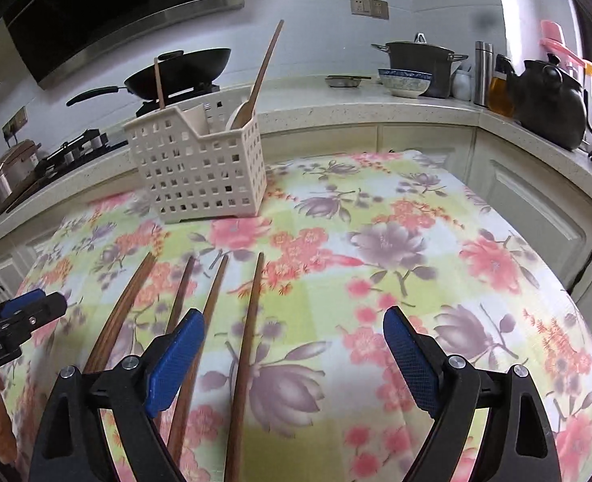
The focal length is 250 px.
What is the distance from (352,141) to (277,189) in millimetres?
210

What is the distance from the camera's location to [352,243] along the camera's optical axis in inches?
9.51

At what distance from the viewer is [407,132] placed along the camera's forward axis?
1.484ft

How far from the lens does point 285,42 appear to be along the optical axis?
0.727m

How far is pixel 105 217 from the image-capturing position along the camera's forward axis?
36.4 centimetres

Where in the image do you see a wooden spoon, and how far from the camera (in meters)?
(259, 81), 0.237 meters

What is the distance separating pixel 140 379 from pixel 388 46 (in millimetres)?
801

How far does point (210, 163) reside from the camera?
250mm

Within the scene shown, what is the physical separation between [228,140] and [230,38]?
0.812 metres

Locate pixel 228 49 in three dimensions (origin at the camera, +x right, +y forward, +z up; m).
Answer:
(-0.173, 0.486, 0.497)

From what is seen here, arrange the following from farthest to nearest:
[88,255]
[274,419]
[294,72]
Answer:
1. [294,72]
2. [88,255]
3. [274,419]

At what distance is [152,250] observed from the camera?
26.7 cm

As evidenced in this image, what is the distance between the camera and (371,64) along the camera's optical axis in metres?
0.826

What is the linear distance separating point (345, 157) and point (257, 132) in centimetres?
19.6

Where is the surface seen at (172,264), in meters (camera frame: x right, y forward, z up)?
(-0.133, 0.244, -0.025)

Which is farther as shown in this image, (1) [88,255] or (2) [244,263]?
(1) [88,255]

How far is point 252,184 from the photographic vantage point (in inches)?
10.63

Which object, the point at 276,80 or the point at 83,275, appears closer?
the point at 83,275
